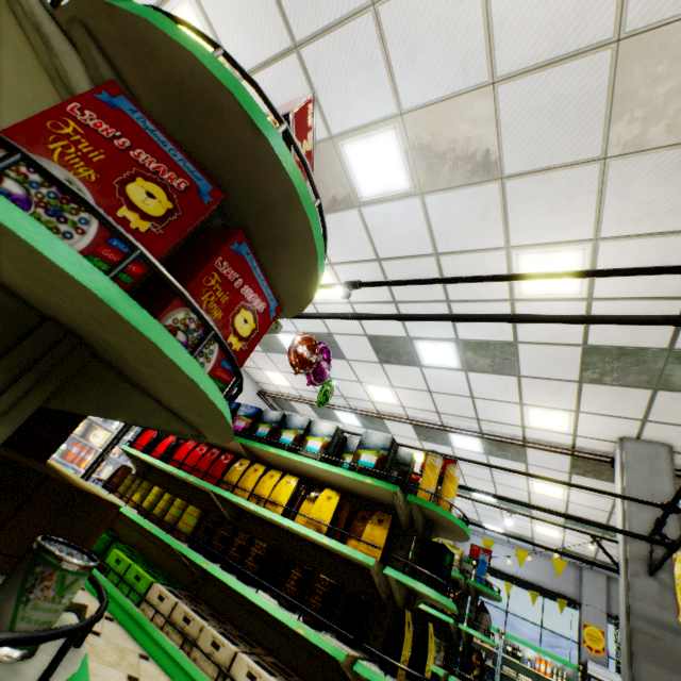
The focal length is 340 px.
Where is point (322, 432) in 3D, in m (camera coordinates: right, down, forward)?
(-0.20, 1.03, 3.82)

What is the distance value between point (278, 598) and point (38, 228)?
11.7ft

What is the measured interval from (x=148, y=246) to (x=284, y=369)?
9.11 metres

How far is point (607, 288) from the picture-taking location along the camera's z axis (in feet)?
13.4

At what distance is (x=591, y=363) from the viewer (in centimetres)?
505

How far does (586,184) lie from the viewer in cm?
336

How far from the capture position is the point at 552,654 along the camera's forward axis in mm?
10609

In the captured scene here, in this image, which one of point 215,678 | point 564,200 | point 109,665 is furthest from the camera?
point 564,200

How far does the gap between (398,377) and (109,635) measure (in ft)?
19.5

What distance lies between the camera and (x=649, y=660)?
4289mm

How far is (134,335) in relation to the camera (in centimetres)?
64

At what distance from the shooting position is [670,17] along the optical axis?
7.88ft

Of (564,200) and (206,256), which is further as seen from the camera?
(564,200)

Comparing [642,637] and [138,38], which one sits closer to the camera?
[138,38]

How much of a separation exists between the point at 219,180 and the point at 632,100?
3.59 meters

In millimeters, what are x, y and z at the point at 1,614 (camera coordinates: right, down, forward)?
(-650, 526, 653)

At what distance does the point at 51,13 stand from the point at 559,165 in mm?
3888

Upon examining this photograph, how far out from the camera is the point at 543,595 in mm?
12273

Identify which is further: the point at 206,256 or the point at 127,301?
the point at 206,256

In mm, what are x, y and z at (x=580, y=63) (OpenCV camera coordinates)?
(1938, -2239, 2750)

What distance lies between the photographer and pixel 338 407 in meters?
9.73

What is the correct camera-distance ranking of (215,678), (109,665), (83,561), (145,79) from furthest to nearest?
(215,678)
(109,665)
(145,79)
(83,561)

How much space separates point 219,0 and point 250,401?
9.77m
